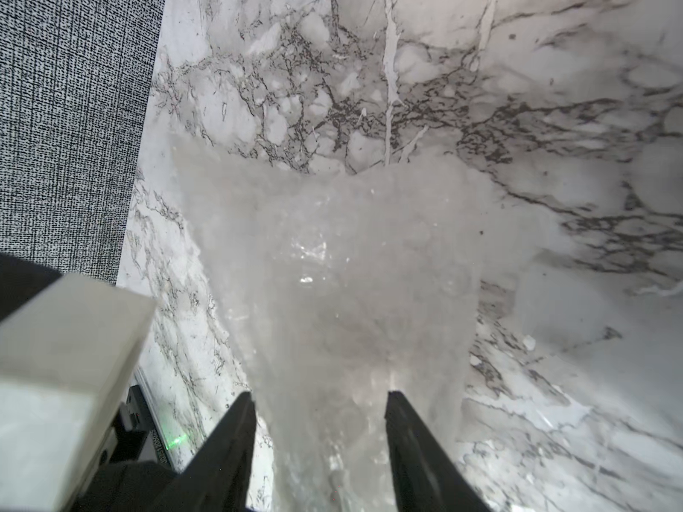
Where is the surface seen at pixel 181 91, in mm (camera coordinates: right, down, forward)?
(-194, -184, 329)

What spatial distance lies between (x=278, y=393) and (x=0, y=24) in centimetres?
50.2

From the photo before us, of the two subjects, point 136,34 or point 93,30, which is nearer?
point 93,30

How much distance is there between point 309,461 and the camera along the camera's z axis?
0.200 meters

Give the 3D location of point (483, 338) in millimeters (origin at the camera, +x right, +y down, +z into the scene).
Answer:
(65, 35, 138)

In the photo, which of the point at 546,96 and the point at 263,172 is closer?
the point at 546,96

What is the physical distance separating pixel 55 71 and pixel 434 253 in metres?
0.522

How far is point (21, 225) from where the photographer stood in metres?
0.394

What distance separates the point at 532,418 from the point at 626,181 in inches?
3.66

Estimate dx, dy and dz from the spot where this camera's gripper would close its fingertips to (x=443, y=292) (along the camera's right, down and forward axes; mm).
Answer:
(57, -32, 53)

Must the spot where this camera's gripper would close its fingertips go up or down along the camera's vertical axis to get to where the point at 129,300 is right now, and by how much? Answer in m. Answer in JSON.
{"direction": "up", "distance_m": 0.037}

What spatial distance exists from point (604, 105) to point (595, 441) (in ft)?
0.386

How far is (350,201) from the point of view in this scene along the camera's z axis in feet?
0.598

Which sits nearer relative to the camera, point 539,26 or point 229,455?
point 229,455

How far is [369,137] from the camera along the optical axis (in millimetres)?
175

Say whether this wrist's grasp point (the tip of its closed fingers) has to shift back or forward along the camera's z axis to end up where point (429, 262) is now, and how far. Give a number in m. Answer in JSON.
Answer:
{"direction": "forward", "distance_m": 0.057}

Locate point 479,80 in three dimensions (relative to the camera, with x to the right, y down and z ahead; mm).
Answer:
(65, -78, 140)

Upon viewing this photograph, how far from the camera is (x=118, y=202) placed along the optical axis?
46.5 centimetres

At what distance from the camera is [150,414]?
15.02 inches

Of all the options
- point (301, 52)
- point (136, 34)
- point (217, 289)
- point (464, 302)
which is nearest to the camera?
point (464, 302)

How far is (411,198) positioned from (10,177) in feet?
1.782

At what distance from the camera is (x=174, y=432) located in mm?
334

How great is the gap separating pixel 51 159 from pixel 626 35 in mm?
594

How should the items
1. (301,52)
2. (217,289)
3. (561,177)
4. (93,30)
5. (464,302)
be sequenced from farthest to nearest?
(93,30) > (217,289) > (301,52) > (464,302) > (561,177)

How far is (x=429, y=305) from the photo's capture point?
153mm

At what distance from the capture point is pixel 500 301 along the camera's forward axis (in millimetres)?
135

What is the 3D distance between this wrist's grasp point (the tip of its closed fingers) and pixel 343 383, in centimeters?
9.4
